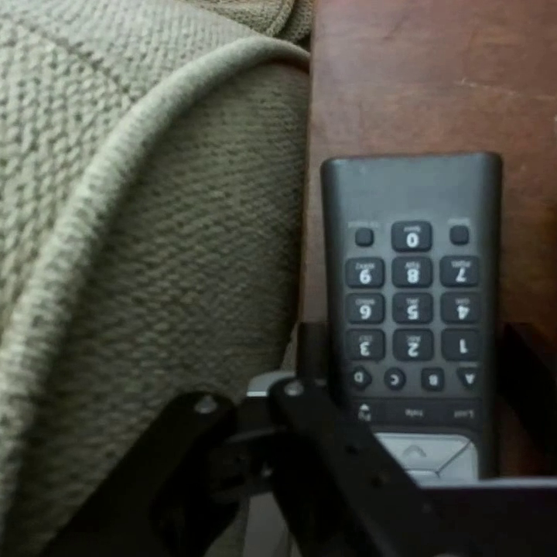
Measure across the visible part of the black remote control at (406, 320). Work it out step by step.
True span ≈ 4.4 cm
Opposite edges: (330, 323), (496, 317)
Apparent span = √((496 − 330)² + (323 − 317)²) = 166 px
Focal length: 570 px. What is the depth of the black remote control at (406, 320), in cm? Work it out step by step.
Depth = focal length × true span / apparent span = 570 × 4.4 / 166 = 15.1 cm
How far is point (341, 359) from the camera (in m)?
0.155
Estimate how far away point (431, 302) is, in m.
0.151
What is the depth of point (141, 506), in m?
0.091
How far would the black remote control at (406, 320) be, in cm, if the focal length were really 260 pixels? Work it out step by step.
Depth = focal length × true span / apparent span = 260 × 4.4 / 166 = 6.9 cm
